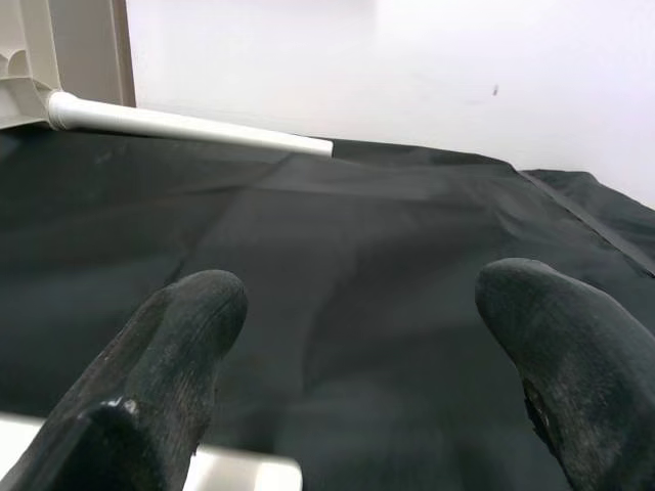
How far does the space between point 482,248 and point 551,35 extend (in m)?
0.433

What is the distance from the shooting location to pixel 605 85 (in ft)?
1.902

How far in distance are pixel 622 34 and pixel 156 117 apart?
0.629m

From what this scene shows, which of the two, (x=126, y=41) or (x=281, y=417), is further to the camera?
(x=126, y=41)

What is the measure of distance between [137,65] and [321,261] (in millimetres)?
511

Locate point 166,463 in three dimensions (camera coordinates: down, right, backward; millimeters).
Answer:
(34, -24, -62)

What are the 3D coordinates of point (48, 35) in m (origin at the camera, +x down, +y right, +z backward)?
(-0.249, -0.341, -0.506)

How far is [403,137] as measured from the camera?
0.618 meters

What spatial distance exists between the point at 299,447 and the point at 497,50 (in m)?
0.602

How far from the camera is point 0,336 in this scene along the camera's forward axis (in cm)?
16.9

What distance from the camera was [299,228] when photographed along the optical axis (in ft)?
0.987

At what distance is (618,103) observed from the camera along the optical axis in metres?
0.586

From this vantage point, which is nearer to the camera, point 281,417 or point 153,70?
point 281,417

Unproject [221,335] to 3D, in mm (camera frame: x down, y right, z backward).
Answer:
(19, -21, -83)

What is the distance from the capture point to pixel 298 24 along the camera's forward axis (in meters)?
0.572

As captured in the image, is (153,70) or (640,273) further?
(153,70)

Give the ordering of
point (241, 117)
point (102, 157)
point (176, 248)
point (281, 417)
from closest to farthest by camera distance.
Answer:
point (281, 417), point (176, 248), point (102, 157), point (241, 117)

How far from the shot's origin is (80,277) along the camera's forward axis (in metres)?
0.217

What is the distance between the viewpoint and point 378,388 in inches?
6.57

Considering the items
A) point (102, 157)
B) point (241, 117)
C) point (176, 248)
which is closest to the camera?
point (176, 248)

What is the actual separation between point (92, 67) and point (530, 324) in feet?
2.223

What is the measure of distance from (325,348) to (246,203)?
0.594 ft

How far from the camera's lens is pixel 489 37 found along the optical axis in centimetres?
57.2
